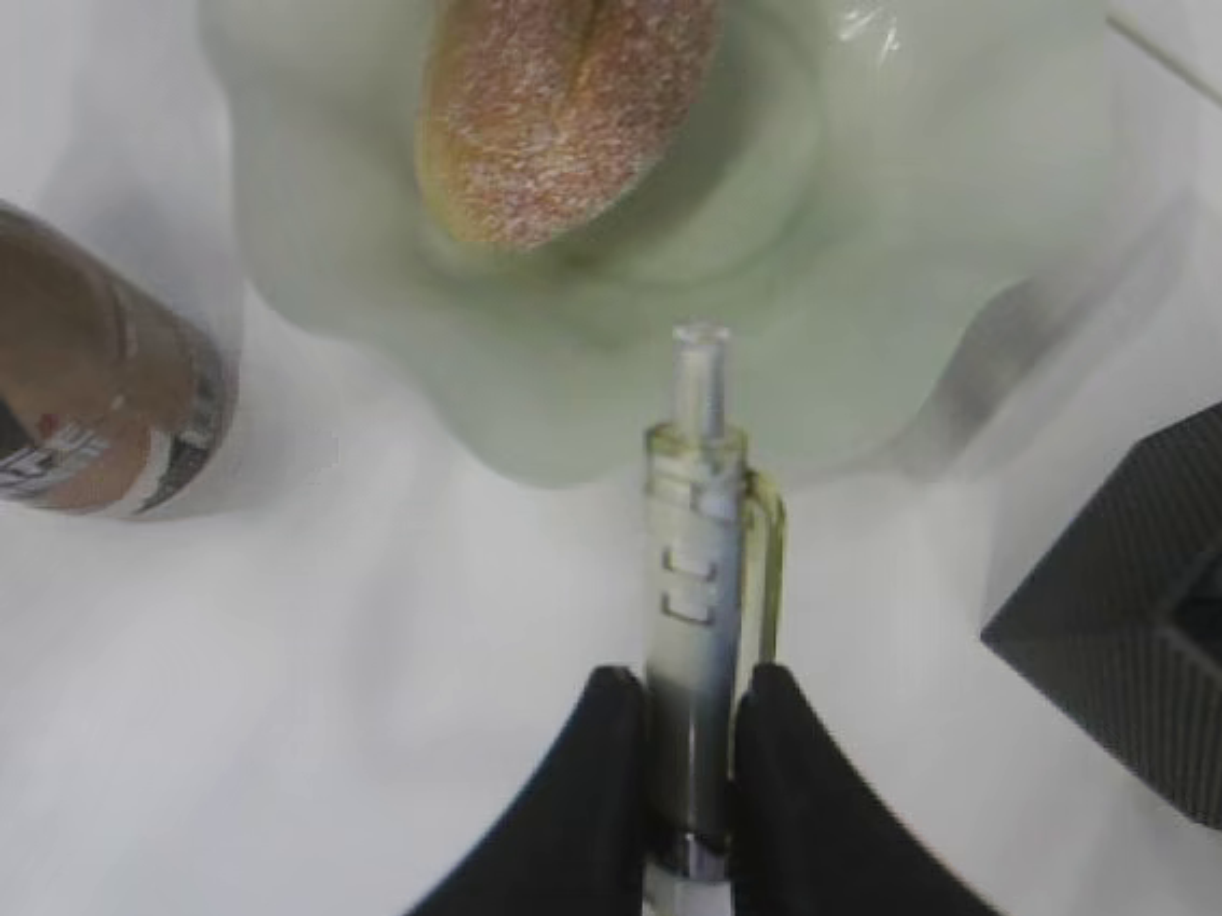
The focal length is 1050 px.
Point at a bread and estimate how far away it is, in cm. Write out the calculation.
Position in the image: (552, 98)
Edge pixels: (419, 125), (677, 125)
Size in the image = 677 − 419 = 258 px
True size ≈ 6.2 cm
Distance = focal length × true size ÷ size in the image = 1050 × 6.2 ÷ 258 = 25.2 cm
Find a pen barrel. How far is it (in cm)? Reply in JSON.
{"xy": [697, 479], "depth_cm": 10.7}
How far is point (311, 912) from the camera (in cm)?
26.6
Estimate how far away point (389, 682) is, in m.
0.277
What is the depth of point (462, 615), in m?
0.280
